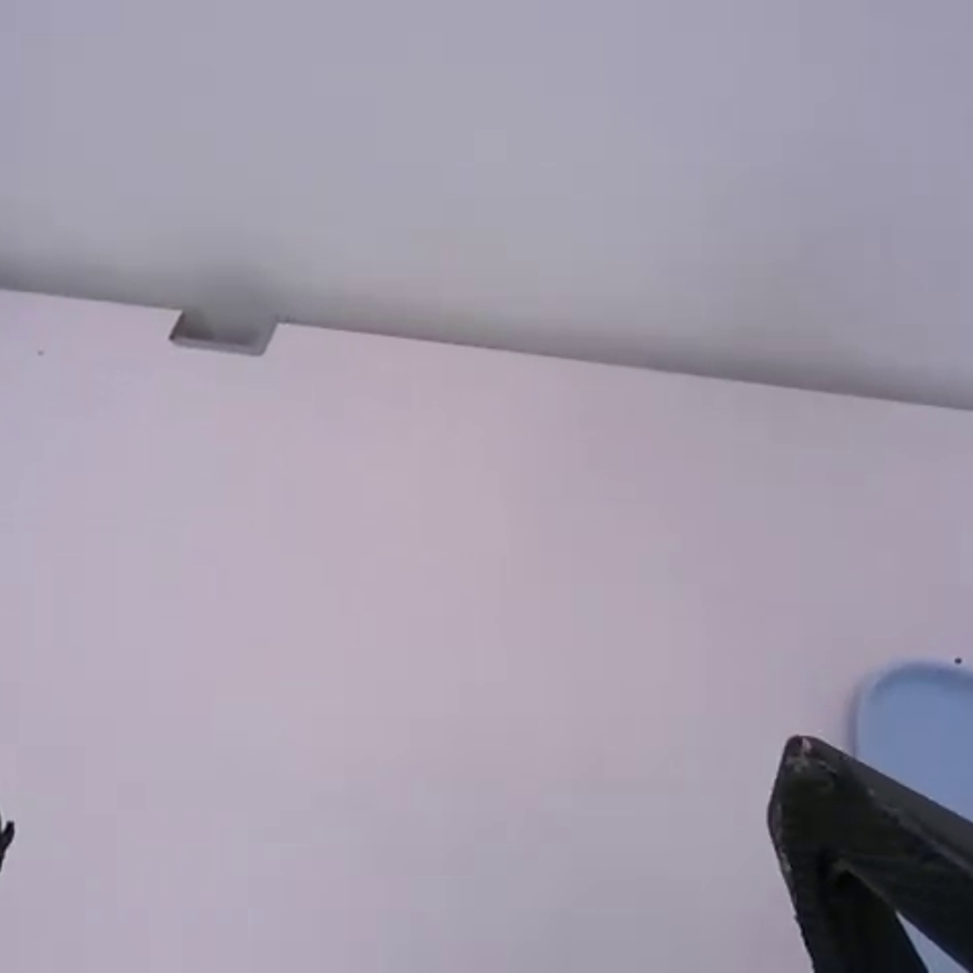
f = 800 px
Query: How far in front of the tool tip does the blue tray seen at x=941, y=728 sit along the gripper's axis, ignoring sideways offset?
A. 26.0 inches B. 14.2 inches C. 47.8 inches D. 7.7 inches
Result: D.
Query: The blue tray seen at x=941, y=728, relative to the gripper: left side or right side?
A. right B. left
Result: A.
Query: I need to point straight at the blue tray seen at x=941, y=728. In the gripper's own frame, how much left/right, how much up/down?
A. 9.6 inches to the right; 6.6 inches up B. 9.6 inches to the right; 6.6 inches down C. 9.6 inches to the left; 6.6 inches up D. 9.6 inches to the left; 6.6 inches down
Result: B.
